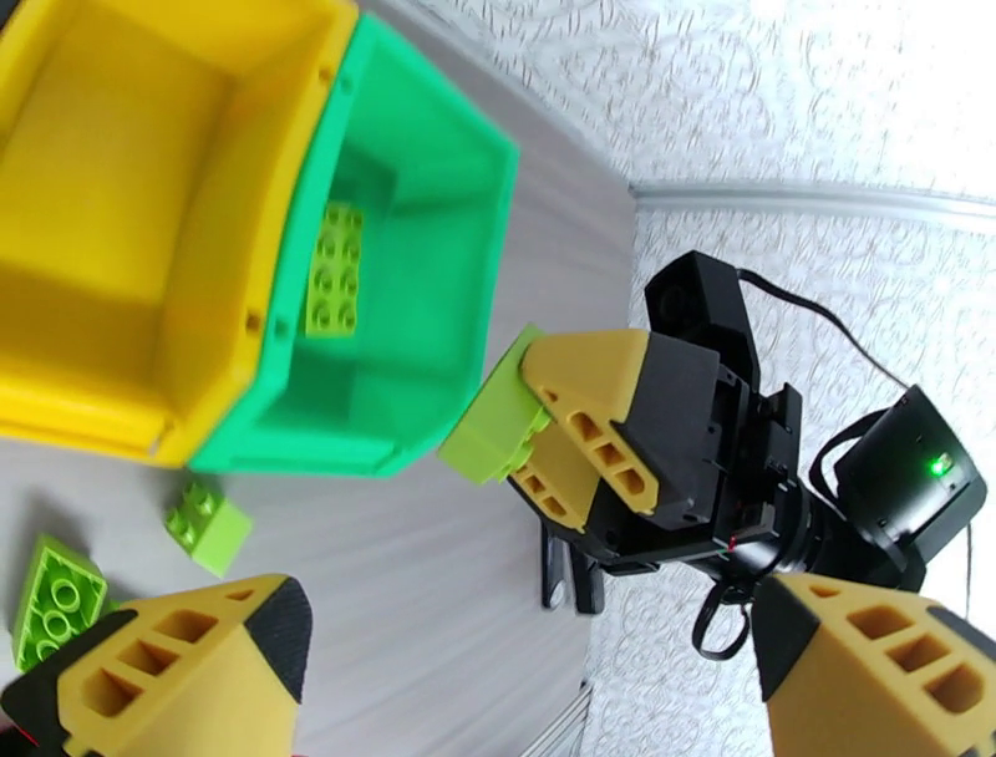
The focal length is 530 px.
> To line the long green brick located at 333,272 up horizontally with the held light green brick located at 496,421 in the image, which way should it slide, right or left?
right
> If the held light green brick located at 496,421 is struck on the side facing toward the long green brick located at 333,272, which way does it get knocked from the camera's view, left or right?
right
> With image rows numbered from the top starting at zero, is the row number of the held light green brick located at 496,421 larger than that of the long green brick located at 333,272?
yes
